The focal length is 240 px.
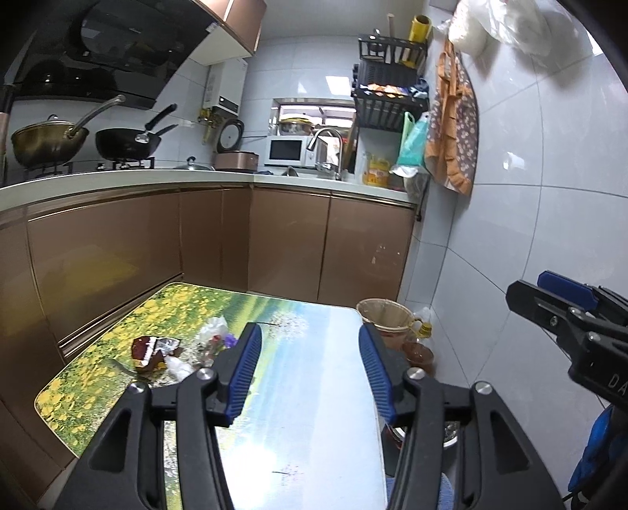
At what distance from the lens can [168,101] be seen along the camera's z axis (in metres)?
1.033

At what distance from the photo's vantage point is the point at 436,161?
837 mm

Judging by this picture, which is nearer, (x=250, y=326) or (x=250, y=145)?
(x=250, y=326)

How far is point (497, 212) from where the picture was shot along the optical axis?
1.895 feet

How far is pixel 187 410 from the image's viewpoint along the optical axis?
0.185 feet

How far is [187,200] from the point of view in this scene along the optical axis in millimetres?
790

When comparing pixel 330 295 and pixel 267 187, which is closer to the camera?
pixel 267 187

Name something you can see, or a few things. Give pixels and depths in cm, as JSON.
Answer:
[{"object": "flower-print table", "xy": [314, 432], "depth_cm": 28.9}]

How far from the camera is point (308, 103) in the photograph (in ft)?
5.530

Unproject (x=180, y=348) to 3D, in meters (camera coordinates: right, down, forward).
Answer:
(-0.265, 0.172, 0.418)

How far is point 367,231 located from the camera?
1.247m

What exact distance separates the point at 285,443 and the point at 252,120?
6.802ft

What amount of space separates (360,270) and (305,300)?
379 millimetres

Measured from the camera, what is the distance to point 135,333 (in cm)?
42.2

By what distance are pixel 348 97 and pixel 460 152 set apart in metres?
1.183

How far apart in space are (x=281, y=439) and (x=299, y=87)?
6.906 feet

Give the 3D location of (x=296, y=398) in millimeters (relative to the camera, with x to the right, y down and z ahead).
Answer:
(-23, 220, 350)

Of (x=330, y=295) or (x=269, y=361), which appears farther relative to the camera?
(x=330, y=295)
